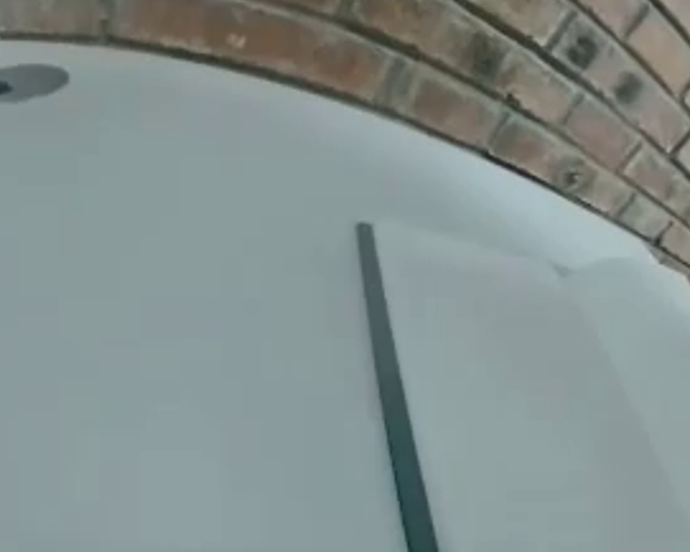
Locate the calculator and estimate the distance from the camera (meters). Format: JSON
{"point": null, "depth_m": null}

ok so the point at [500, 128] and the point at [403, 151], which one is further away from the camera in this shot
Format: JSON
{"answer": "point at [500, 128]"}

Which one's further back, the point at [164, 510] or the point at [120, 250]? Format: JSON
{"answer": "point at [120, 250]"}

